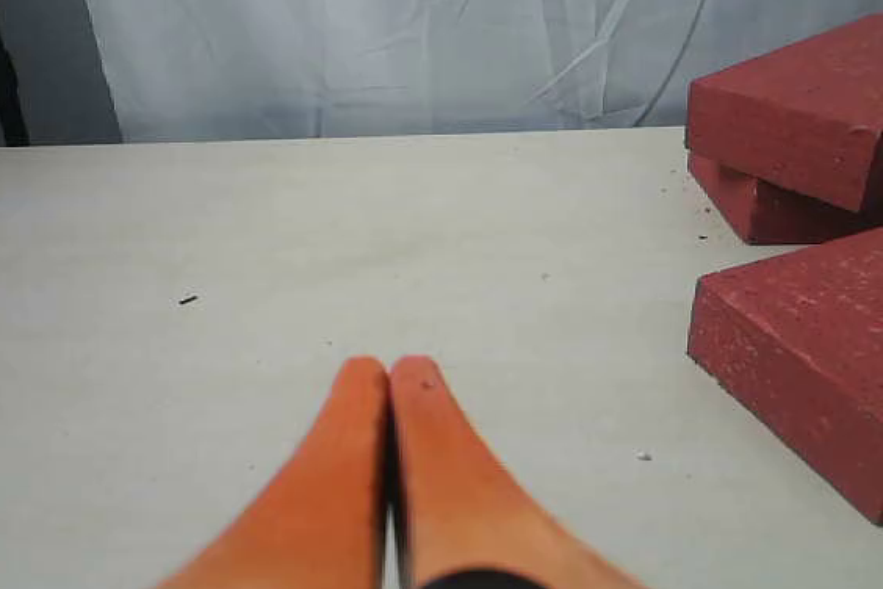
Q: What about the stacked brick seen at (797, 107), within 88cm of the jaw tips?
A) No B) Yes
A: B
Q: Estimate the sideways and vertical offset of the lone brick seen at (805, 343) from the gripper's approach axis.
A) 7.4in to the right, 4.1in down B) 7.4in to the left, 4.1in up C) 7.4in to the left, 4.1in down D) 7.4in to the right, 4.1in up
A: A
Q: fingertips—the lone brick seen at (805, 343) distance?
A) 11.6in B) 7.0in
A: A
